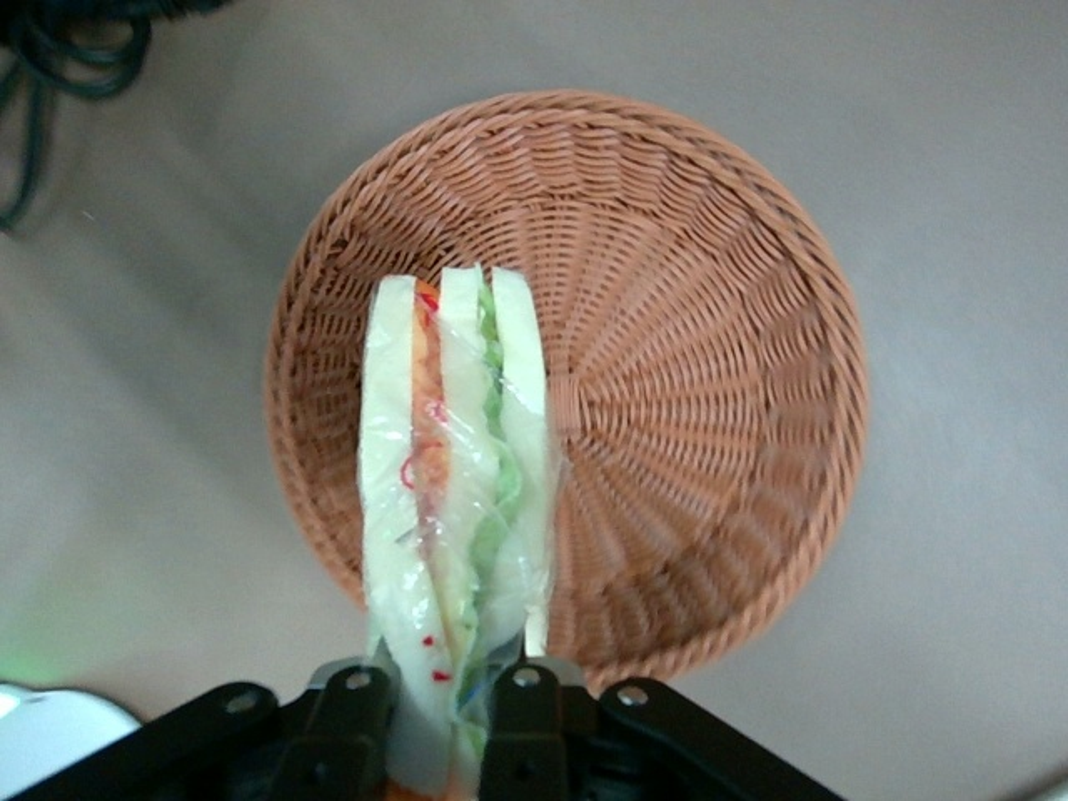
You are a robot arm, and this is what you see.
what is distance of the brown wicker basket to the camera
0.329 metres
